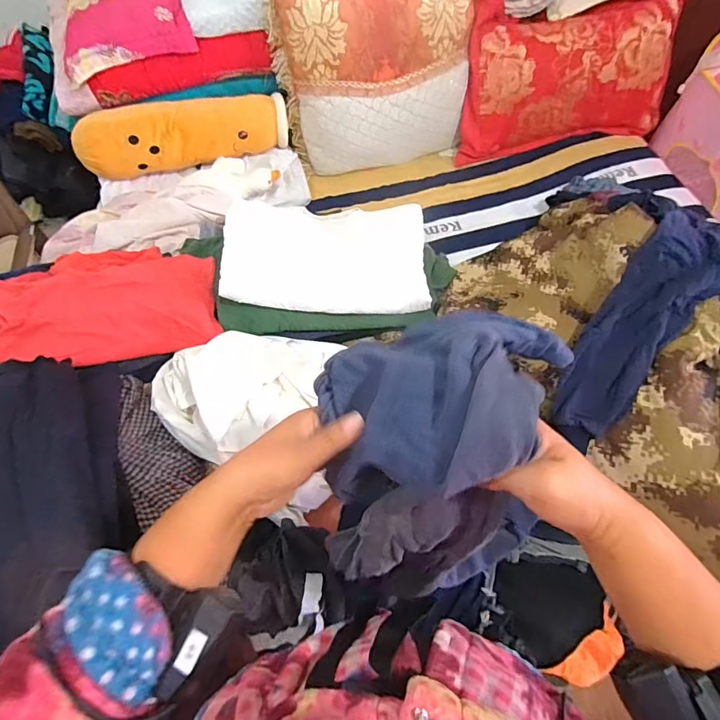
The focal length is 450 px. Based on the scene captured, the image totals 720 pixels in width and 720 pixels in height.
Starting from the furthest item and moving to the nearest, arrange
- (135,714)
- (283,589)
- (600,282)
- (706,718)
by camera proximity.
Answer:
(600,282), (283,589), (135,714), (706,718)

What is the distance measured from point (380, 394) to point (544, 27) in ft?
5.121

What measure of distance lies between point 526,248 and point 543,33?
0.750m

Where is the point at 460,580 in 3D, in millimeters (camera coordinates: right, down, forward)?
(175, 383, 843)

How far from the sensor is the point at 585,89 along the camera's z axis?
143.5 cm

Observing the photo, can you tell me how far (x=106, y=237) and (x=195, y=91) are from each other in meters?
0.577

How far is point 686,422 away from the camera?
2.653 feet

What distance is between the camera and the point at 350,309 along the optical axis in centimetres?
106.2

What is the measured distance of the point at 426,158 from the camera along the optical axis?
1.512m

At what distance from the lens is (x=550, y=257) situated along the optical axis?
44.42 inches

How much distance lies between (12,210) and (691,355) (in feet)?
5.882

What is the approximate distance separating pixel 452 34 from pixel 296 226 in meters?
0.770

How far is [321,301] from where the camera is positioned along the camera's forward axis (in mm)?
1073

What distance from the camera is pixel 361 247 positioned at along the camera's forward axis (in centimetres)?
112.8

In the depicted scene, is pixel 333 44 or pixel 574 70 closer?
pixel 333 44

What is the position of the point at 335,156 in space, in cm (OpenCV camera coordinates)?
(-8.3, -68.6, 143.2)

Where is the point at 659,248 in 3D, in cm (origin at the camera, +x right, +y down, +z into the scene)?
(63.0, -24.0, 95.3)

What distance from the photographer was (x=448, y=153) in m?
1.521

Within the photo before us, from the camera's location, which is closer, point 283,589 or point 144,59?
point 283,589

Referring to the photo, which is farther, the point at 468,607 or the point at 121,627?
the point at 468,607

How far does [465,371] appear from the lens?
324 millimetres

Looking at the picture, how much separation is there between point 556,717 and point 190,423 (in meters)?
0.748

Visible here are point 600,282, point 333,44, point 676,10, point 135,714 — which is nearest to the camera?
point 135,714
